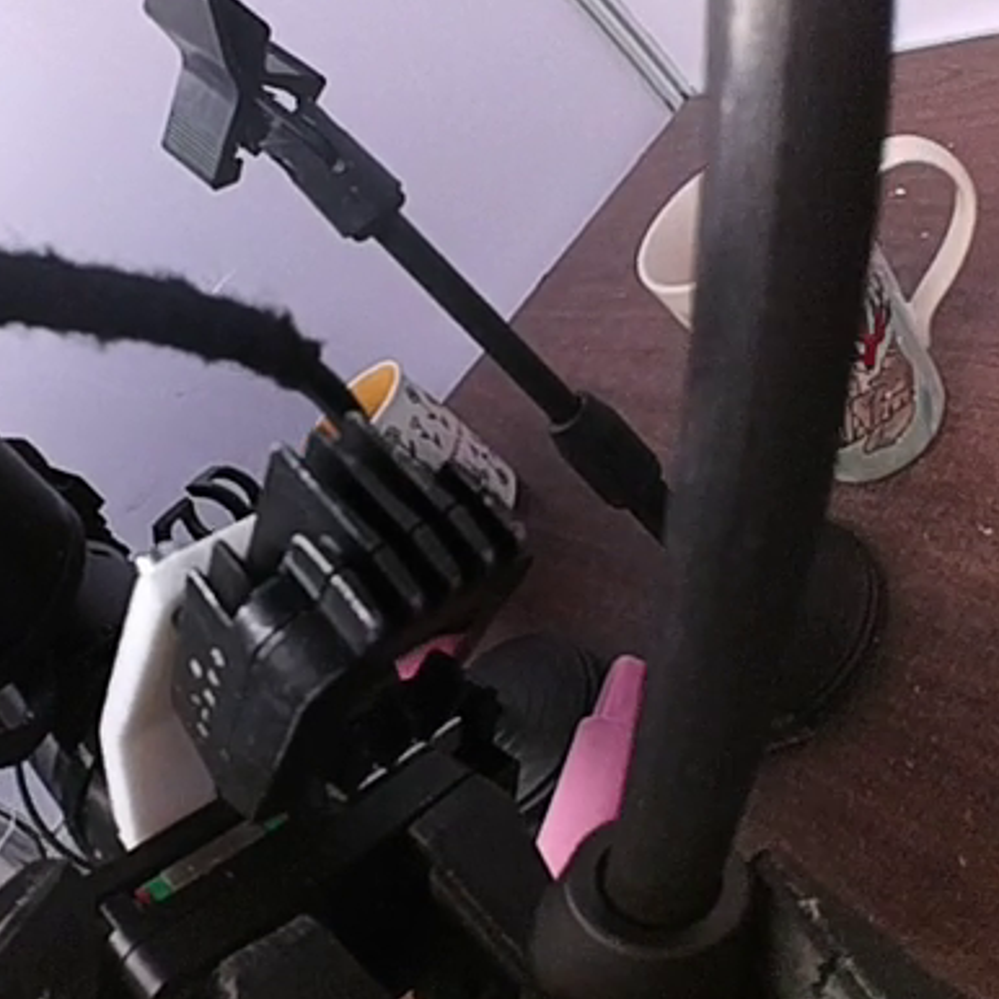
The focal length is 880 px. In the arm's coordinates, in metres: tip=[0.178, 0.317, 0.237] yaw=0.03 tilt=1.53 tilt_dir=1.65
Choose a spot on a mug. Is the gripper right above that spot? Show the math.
Mug: pixel (889, 399)
Going straight down, the gripper lands: below the image
Error right in the image ≈ 0.113 m
Error up in the image ≈ 0.242 m
Image right, in the arm's axes = (cos(yaw), sin(yaw)) = (cos(0.03), sin(0.03)) = (1.000, 0.030)
Image up, in the arm's axes = (-sin(yaw), cos(yaw)) = (-0.030, 1.000)
Move = error right × image right + error up × image up = 0.113 × (1.000, 0.030) + 0.242 × (-0.030, 1.000) = (0.106, 0.245) m
New position = tip + move = (0.178, 0.317) + (0.106, 0.245) = (0.284, 0.562) m
Length of the move = √(0.106² + 0.245²) = 0.267 m
Lined up (within 0.02 m)? 0.267 ≥ 0.02, so no
